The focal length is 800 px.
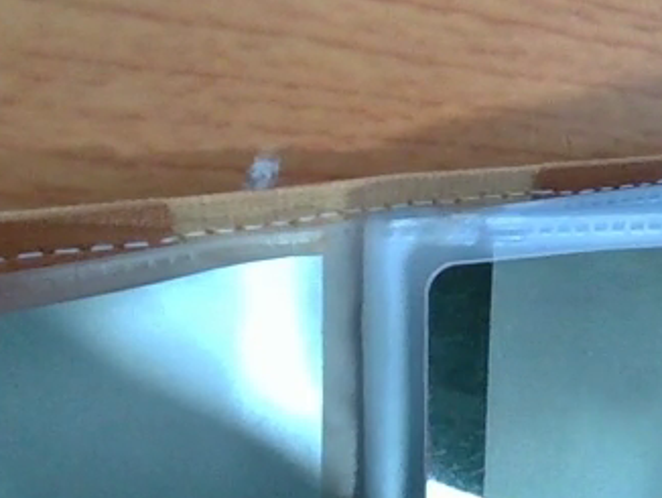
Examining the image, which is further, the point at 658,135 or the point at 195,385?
the point at 658,135

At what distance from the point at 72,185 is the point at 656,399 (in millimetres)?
72

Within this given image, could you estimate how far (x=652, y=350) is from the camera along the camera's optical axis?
94 mm

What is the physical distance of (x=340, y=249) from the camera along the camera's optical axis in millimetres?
83

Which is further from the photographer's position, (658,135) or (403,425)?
(658,135)

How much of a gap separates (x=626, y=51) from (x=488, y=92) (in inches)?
0.89

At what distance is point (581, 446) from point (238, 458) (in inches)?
1.65

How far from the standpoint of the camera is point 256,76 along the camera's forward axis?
0.082 m

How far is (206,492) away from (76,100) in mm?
40

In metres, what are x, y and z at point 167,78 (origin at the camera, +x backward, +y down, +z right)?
(-0.078, -0.016, -0.016)

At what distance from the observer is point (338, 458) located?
8.6 centimetres

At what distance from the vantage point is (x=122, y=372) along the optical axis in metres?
0.075

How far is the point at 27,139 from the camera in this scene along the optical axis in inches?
2.87

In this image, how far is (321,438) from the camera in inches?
3.33

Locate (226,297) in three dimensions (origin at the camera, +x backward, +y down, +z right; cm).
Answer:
(-7.8, 0.5, -1.0)

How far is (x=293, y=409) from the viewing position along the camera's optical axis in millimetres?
83

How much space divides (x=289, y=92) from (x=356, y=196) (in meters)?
0.013

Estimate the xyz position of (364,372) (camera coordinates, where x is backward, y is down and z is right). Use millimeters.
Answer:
(-86, 14, 4)

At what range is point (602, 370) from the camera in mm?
93

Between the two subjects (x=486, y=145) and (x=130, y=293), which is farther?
(x=486, y=145)

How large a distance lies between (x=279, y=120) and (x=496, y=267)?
0.028m
